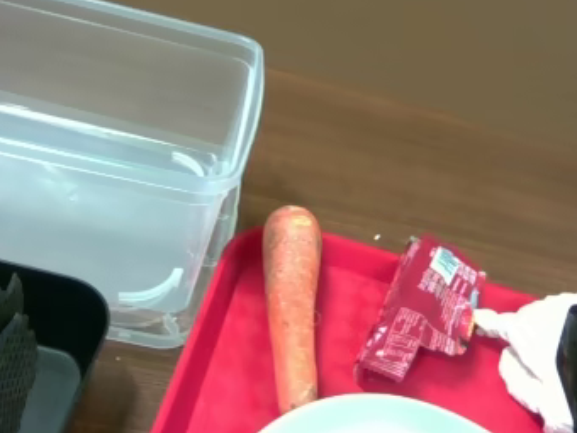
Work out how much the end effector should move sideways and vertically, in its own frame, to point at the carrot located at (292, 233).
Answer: left: 0.2 centimetres / down: 12.0 centimetres
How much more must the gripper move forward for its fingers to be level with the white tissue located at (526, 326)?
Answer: 16.7 centimetres
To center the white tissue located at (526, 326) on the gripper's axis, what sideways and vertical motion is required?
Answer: right: 13.4 centimetres / down: 16.5 centimetres
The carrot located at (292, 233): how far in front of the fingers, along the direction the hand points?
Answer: 19.6 centimetres
